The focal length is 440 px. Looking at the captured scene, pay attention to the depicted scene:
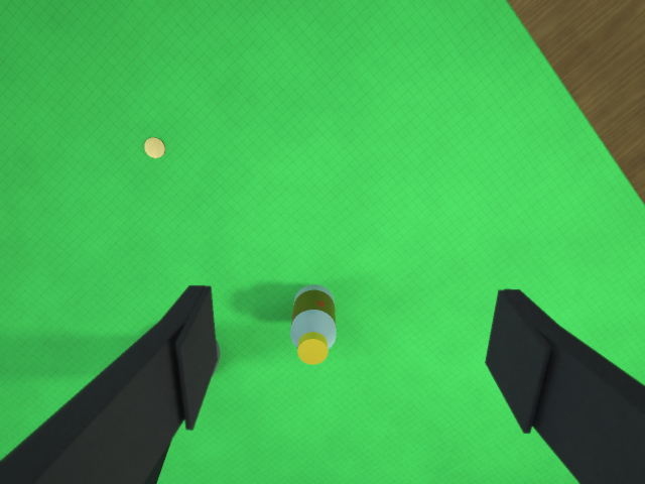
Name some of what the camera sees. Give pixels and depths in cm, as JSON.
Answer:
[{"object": "coin", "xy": [154, 147], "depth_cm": 47.3}, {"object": "bottle", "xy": [313, 323], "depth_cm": 45.6}]

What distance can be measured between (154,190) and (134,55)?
13.7 centimetres

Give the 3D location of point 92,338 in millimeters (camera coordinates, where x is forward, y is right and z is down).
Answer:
(556, -288, 120)

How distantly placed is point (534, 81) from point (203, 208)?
1.227ft

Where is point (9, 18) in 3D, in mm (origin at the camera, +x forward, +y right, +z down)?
(432, -304, -217)

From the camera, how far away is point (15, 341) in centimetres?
55.7

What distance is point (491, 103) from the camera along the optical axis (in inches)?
18.10

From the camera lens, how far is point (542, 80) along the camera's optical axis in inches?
17.79

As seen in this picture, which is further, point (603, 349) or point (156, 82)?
point (603, 349)

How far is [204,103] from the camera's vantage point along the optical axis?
0.459 meters

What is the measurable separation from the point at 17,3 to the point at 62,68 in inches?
2.60

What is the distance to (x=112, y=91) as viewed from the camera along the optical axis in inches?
17.91

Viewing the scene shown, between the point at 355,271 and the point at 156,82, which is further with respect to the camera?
the point at 355,271

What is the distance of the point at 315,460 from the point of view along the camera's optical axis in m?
0.625

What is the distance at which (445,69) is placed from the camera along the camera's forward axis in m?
0.448

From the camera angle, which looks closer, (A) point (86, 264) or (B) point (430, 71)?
(B) point (430, 71)

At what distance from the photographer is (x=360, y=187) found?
0.490 m

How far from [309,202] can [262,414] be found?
302 mm
